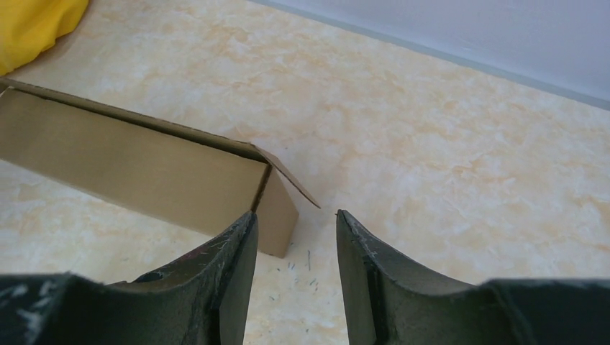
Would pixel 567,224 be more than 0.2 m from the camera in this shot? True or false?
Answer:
true
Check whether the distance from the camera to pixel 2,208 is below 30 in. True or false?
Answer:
true
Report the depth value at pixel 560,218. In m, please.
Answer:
0.386 m
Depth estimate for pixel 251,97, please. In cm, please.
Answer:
48.2 cm
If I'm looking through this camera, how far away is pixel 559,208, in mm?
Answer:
392 mm
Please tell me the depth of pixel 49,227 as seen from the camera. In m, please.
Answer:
0.418 m
